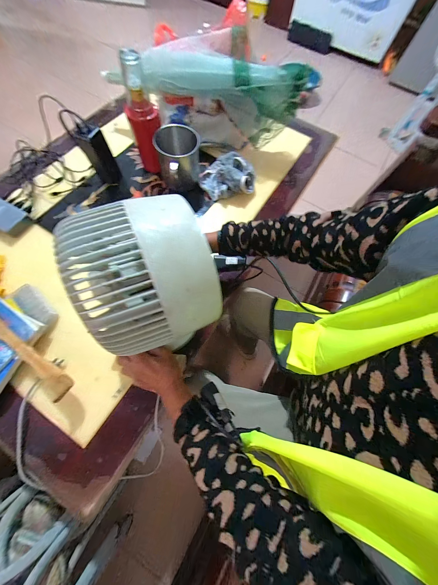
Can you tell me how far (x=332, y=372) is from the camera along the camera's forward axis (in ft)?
0.796

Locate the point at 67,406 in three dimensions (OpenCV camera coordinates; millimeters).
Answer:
(-315, 237, 391)

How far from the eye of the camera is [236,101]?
0.551 metres

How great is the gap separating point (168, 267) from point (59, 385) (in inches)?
14.46

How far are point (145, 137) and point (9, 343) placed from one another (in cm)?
59.7

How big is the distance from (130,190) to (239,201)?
34.2 centimetres

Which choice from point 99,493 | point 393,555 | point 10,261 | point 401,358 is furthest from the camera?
point 10,261

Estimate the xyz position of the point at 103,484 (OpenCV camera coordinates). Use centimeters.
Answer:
(-21.8, 36.1, 35.5)

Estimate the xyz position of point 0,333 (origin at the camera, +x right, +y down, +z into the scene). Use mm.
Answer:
(-449, 85, 386)

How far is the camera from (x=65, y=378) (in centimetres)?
36.2

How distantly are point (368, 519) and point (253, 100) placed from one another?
822 millimetres

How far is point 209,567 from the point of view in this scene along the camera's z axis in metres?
0.487

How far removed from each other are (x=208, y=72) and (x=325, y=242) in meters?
0.607

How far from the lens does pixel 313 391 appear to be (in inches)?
10.73

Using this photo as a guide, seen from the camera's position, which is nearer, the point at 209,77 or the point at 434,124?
the point at 209,77

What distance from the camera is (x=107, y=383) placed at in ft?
1.345

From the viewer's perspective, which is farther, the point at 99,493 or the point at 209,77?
the point at 209,77

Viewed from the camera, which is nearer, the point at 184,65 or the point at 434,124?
the point at 184,65

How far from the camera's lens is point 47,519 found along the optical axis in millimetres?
428

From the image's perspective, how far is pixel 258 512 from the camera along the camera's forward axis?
0.656 ft

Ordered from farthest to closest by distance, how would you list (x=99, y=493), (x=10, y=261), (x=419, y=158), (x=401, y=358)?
(x=419, y=158) > (x=10, y=261) > (x=99, y=493) > (x=401, y=358)

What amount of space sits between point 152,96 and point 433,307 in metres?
0.832

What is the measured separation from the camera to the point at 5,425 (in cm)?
39.0
